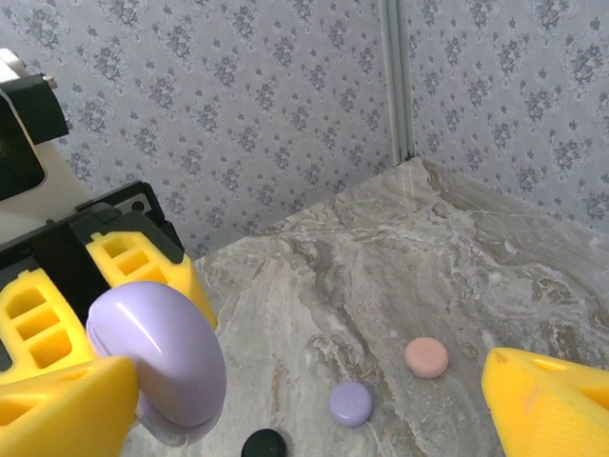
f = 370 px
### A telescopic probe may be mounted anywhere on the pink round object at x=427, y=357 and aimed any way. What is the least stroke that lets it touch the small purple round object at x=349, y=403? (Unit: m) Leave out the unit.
0.058

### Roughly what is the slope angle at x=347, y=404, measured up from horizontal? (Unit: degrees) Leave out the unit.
4

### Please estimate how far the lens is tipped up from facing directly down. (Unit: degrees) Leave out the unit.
55

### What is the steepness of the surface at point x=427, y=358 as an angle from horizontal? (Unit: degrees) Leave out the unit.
7

